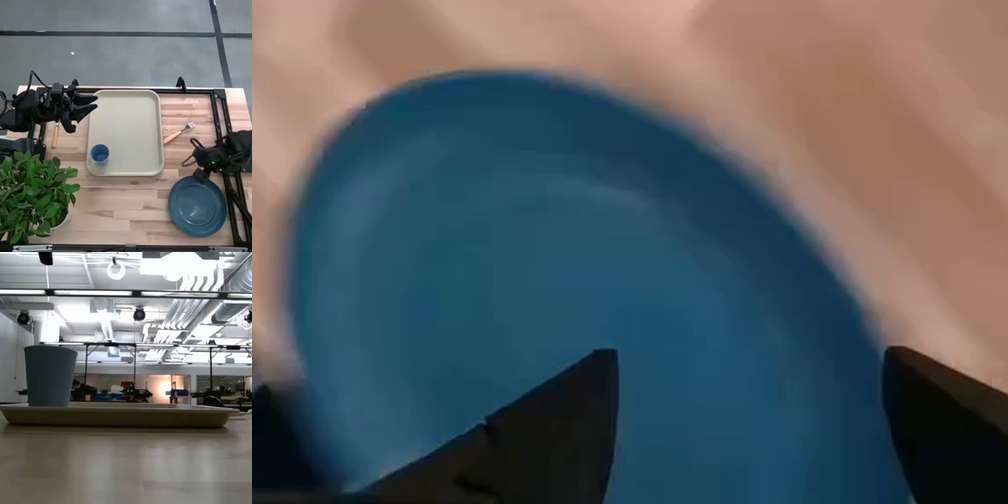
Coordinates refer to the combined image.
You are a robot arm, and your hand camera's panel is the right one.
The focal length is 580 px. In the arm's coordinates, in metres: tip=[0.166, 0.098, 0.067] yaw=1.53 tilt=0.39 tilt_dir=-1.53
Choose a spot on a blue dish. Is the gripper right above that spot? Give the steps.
Blue dish: at (568, 289)
Spot straight below the gripper: (831, 241)
Gap right in the picture ≈ -0.089 m
Gap up in the picture ≈ -0.026 m
Picture right, in the arm's axes = (cos(yaw), sin(yaw)) = (cos(1.53), sin(1.53)) = (0.041, 0.999)
Picture up, in the arm's axes = (-sin(yaw), cos(yaw)) = (-0.999, 0.041)
Move = gap right × picture right + gap up × picture up = -0.089 × (0.041, 0.999) + (-0.026) × (-0.999, 0.041) = (0.022, -0.090) m
Goal = tip + move = (0.166, 0.098) + (0.022, -0.090) = (0.188, 0.008) m
Length of the move = √(0.022² + (-0.090)²) = 0.093 m
Lined up (within 0.02 m)? 0.093 ≥ 0.02, so no
